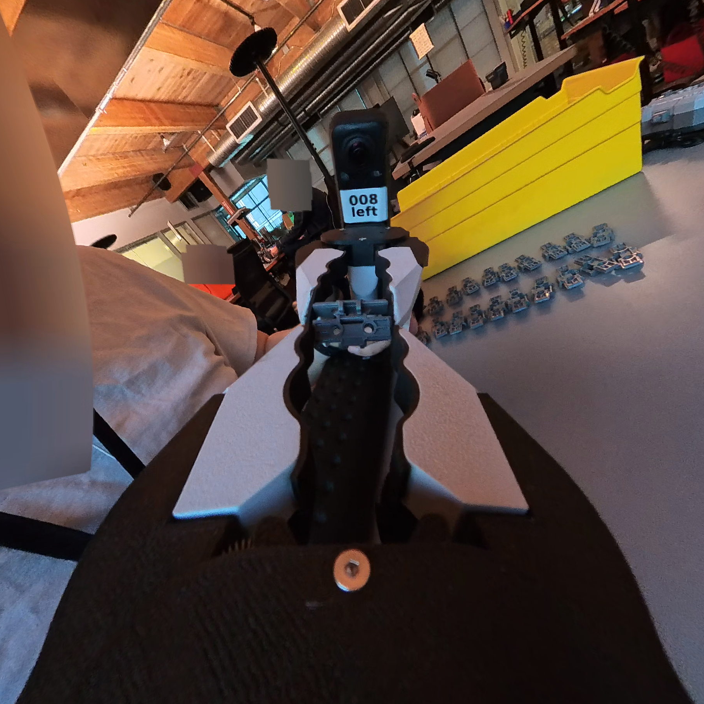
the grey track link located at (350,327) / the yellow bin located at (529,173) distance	34 centimetres
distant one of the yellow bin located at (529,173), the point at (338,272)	The yellow bin located at (529,173)
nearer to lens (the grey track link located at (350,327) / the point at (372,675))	The point at (372,675)
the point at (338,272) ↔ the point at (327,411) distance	14 centimetres
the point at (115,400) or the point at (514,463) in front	The point at (514,463)
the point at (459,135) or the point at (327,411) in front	The point at (327,411)
